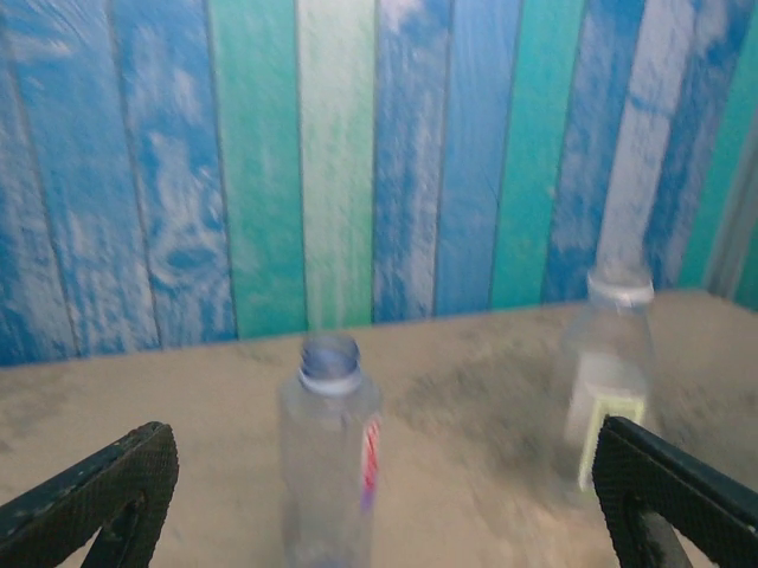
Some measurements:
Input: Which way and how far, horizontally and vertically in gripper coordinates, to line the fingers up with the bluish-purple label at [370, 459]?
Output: left by 7 millimetres, down by 122 millimetres
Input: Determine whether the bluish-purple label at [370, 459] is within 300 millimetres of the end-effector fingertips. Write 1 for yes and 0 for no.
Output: 1
